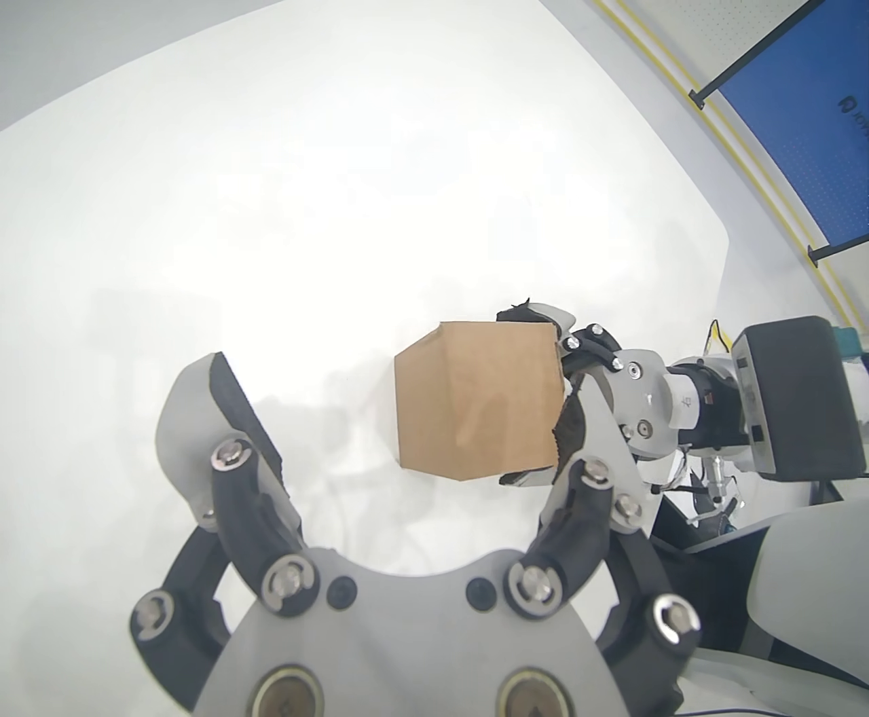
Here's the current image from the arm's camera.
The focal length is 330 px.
- The carton at pixel (475, 401) width?
- 10.8 cm
- So how far away from us is the carton at pixel (475, 401) in this picture?
- 16.8 cm
